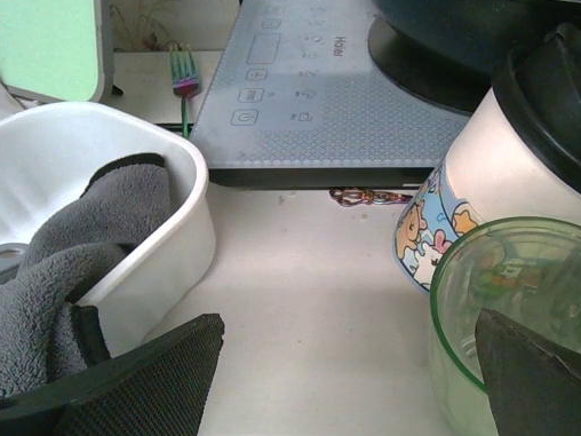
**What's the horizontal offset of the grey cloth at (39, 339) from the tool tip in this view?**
Left: 4.1 inches.

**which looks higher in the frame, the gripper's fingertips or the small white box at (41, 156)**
The small white box at (41, 156).

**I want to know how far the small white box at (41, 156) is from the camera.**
11.7 inches.

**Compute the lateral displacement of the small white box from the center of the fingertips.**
Left: 7.9 inches.

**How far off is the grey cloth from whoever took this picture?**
6.2 inches.

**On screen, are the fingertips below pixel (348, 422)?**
No.

